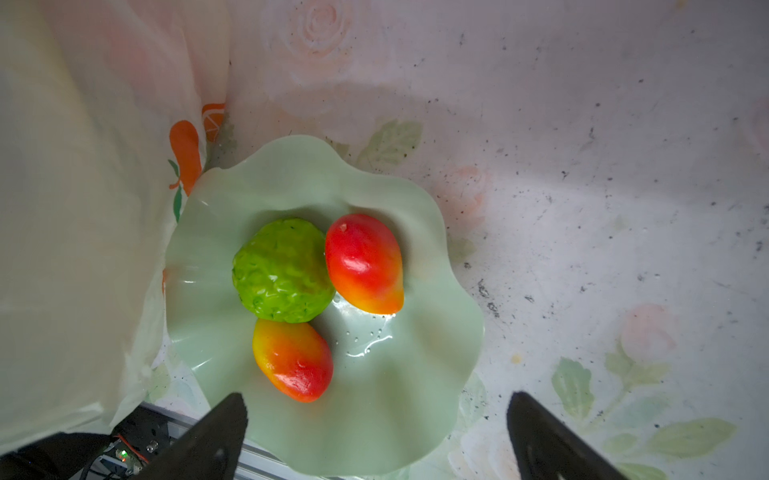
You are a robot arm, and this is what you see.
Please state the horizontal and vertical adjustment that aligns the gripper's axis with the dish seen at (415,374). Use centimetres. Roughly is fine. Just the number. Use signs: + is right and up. (3, -8)
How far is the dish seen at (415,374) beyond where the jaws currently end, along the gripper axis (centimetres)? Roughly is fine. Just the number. 8
